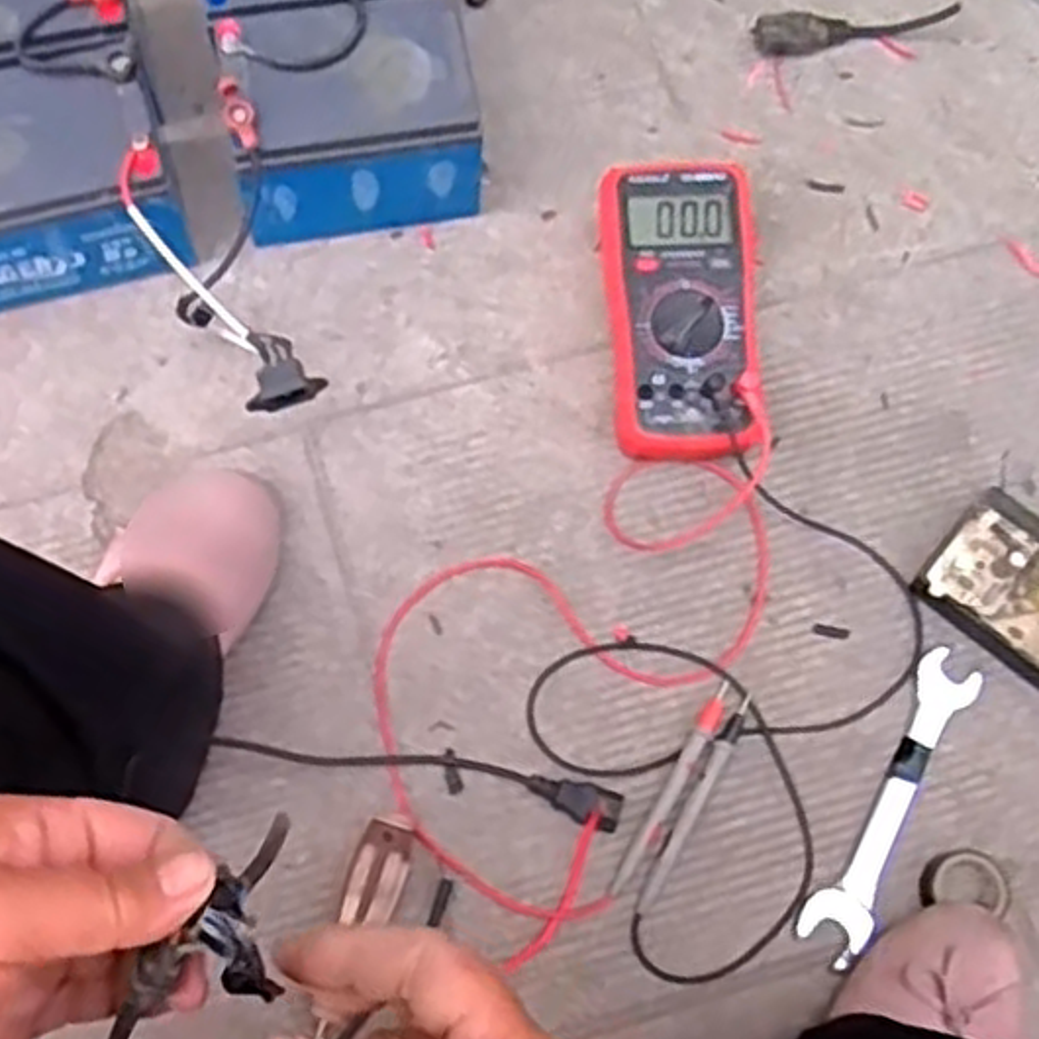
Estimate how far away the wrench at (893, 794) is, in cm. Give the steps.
Opposite edges: (977, 672), (833, 972)
Actual span parallel to the image plane ~ 19.3 cm
Apparent span = sqrt((977 - 833)**2 + (972 - 672)**2) = 333 px
Focal length ~ 1210 px
Depth = focal length * actual span / apparent span = 1210 * 19.3 / 333 = 70.1 cm
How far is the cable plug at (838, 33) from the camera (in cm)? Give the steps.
Opposite edges: (750, 32), (958, 13)
Actual span parallel to the image plane ~ 14.5 cm
Apparent span = sqrt((958 - 750)**2 + (32 - 13)**2) = 209 px
Depth = focal length * actual span / apparent span = 1210 * 14.5 / 209 = 83.9 cm
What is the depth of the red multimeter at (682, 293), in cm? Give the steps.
Opposite edges: (672, 162), (687, 461)
Actual span parallel to the image plane ~ 18.8 cm
Apparent span = sqrt((687 - 672)**2 + (461 - 162)**2) = 299 px
Depth = focal length * actual span / apparent span = 1210 * 18.8 / 299 = 76.1 cm
